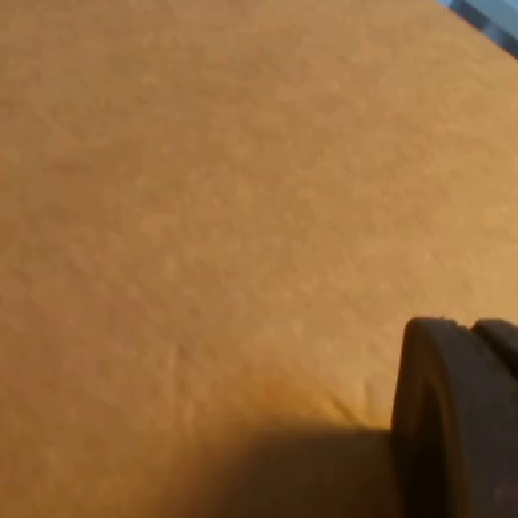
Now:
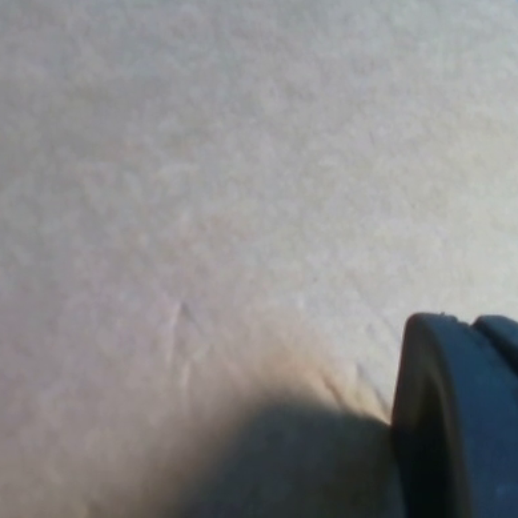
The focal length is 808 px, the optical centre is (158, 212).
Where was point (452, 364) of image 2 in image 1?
on the gripper
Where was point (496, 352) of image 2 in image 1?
on the gripper
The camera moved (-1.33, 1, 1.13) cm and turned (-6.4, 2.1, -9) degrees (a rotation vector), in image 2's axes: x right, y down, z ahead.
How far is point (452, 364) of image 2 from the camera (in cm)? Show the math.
In image 1: it moves with the camera, so can't triangulate
Depth by eye ≈ 9.8 cm
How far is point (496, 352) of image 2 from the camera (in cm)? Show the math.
In image 1: it moves with the camera, so can't triangulate
Depth by eye ≈ 10.5 cm
